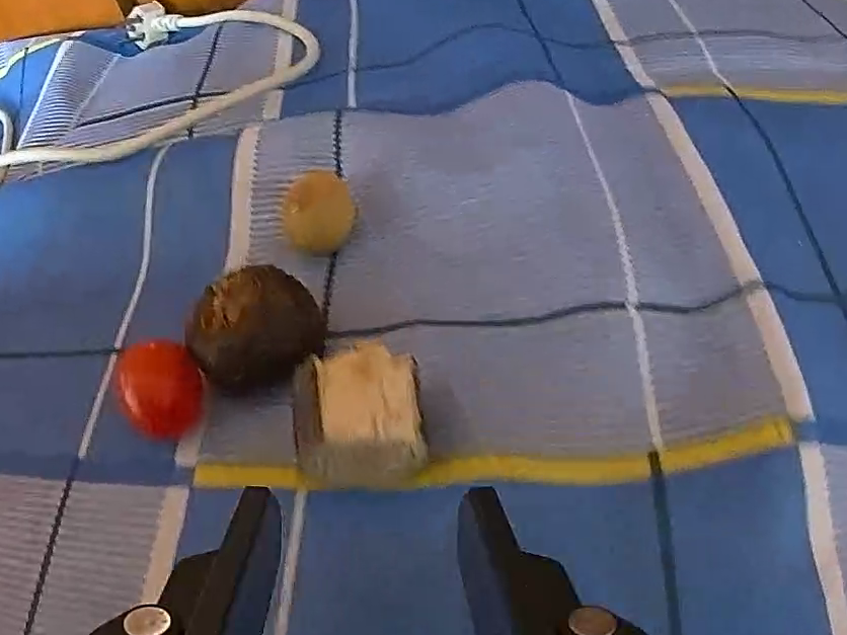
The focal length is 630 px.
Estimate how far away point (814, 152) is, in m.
0.185
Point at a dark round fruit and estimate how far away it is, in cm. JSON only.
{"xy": [255, 328], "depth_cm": 17.2}
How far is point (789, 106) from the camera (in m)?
0.201
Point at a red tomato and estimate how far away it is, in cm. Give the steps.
Location: (160, 388)
Edge pixels: (159, 339), (159, 441)
Size in the image = 441 - 339 = 102 px
Physical size ≈ 3.0 cm
Distance = focal length · physical size / size in the image = 630 · 3.0 / 102 = 18.5 cm
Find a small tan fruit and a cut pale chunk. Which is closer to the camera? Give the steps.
Small tan fruit: pixel (319, 212), depth ≈ 20.1 cm
Cut pale chunk: pixel (365, 413), depth ≈ 14.0 cm
Comparison: 14.0 < 20.1
Closer to the camera: cut pale chunk
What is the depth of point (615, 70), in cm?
23.6
